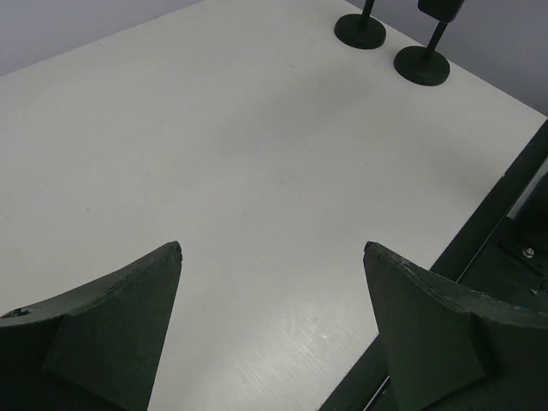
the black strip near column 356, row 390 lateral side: right
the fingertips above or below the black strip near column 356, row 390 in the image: above
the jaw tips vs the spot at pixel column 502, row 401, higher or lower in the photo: higher
